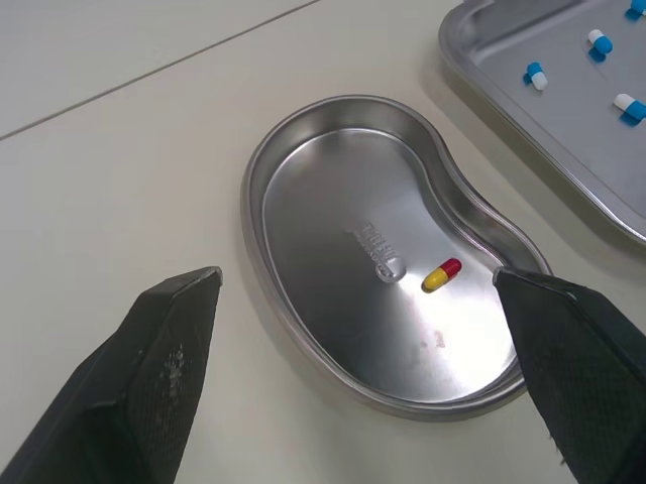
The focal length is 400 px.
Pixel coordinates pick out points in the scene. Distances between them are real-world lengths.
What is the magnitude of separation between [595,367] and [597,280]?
151 millimetres

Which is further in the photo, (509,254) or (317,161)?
(317,161)

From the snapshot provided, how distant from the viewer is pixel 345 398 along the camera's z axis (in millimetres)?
174

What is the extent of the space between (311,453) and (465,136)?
0.191 meters

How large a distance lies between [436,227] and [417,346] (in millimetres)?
64

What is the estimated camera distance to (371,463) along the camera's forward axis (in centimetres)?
16.0

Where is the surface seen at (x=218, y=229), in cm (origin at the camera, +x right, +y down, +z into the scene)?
(-5.9, -0.8, 22.1)

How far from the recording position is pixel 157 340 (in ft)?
0.213

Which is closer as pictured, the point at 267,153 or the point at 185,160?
the point at 267,153

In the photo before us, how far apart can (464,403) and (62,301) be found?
8.07 inches

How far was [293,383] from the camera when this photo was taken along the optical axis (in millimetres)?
178

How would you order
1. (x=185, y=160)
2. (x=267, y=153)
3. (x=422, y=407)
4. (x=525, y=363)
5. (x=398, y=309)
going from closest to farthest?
1. (x=525, y=363)
2. (x=422, y=407)
3. (x=398, y=309)
4. (x=267, y=153)
5. (x=185, y=160)

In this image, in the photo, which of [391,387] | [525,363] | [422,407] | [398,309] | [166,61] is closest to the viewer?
[525,363]

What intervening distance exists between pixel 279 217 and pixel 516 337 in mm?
150

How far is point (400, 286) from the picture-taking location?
0.198m

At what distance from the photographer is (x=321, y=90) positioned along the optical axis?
0.266 m

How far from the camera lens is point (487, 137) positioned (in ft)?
0.775

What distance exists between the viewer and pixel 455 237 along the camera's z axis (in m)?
0.206

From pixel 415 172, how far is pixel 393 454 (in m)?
0.144

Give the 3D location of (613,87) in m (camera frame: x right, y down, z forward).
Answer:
(0.179, -0.098, 0.246)

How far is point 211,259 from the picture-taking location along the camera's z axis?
21.2cm

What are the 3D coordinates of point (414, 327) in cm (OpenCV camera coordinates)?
(4.2, 3.9, 18.8)

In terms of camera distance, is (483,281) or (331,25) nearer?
(483,281)
